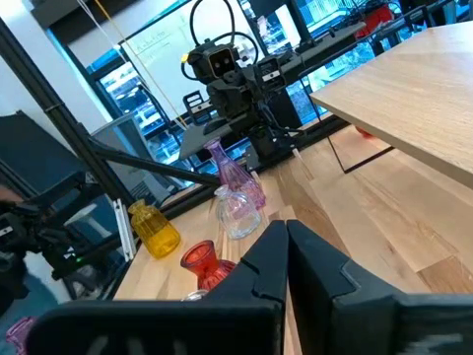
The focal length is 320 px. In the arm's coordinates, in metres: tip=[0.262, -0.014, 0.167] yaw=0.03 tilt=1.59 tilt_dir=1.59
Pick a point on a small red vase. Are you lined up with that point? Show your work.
Small red vase: at (212, 269)
Where the gripper would land if lowered vertically: below the image
Gap right in the image ≈ -0.109 m
Gap up in the image ≈ 0.165 m
Image right, in the arm's axes = (cos(yaw), sin(yaw)) = (cos(0.03), sin(0.03)) = (1.000, 0.030)
Image up, in the arm's axes = (-sin(yaw), cos(yaw)) = (-0.030, 1.000)
Move = gap right · image right + gap up · image up = -0.109 · (1.000, 0.030) + 0.165 · (-0.030, 1.000) = (-0.114, 0.162) m
Goal = tip + move = (0.262, -0.014) + (-0.114, 0.162) = (0.148, 0.148) m
Distance to move = √((-0.114)² + 0.162²) = 0.198 m
Lined up (within 0.02 m)? 0.198 ≥ 0.02, so no
